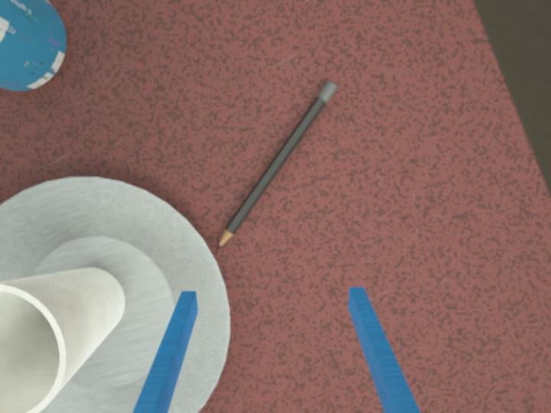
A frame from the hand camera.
A straight line from the pencil at pixel (278,161) to the plate at pixel (144,273) would be 11.8 cm long.
The segment joining the cup at pixel (34,340) and the point at (368,15) has a length of 29.2 cm.
The point at (53,70) lies at roughly 25.9 cm from the camera.
The camera's distance to the cup at pixel (34,340) comes out to 23.8 cm.
The pencil at pixel (278,161) appears at a camera distance of 25.5 cm.
From the viewpoint of this photo, the point at (241,134) is 26.3 cm away.
